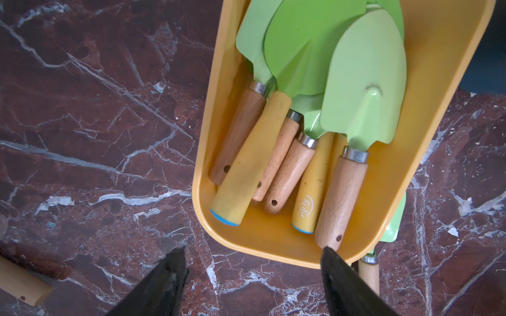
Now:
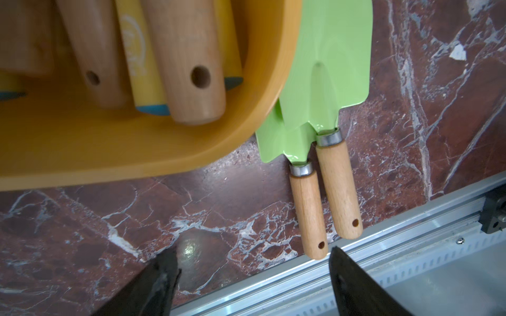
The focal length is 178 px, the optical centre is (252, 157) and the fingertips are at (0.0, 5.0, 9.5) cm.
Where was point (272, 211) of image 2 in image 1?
[315, 289]
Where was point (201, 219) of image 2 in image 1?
[267, 277]
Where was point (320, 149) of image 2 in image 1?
[362, 263]
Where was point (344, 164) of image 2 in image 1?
[375, 276]
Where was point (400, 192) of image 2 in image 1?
[407, 308]
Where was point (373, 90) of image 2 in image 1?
[398, 236]
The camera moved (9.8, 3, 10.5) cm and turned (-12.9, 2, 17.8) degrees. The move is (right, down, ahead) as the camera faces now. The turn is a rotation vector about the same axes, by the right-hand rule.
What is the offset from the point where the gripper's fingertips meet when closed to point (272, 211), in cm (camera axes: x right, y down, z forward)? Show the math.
Same point in image 1: (315, 289)
Lens distortion: small
Without the rotation = (315, 289) rotated by (12.9, -2, -17.8) degrees = (328, 214)
Shift in x = 328 − 272 = 56 px
Pixels from centre = 328 − 252 = 76 px
Depth = (focal length × move right − pixels from centre × move ahead) ÷ shift = (178 × 9.8 − 76 × 10.5) ÷ 56 = (1744.4 − 798) ÷ 56 = 946.4 ÷ 56 = 16.9 cm
Right of the camera ≈ 2.0 cm
Down from the camera ≈ 4.8 cm
From the fingertips = (right, down, depth) − fingertips = (2.0, 4.8, 16.9) − (0.0, 5.0, 9.5) = (2.0, -0.2, 7.4) cm
If I closed now, would that point be between the fingertips? no
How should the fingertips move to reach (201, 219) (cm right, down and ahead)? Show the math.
Same point in image 1: (267, 277)
Lens distortion: small
Without the rotation = (267, 277) rotated by (12.9, -2, -17.8) degrees = (286, 218)
Shift in x = 286 − 201 = 85 px
Pixels from centre = 286 − 252 = 34 px
Depth = (focal length × move right − pixels from centre × move ahead) ÷ shift = (178 × 9.8 − 34 × 10.5) ÷ 85 = (1744.4 − 357) ÷ 85 = 1387.4 ÷ 85 = 16.3 cm
Right of the camera ≈ -4.6 cm
Down from the camera ≈ 5.3 cm
From the fingertips = (right, down, depth) − fingertips = (-4.6, 5.3, 16.3) − (0.0, 5.0, 9.5) = (-4.6, 0.3, 6.8) cm
If I closed now, would that point be between the fingertips? no
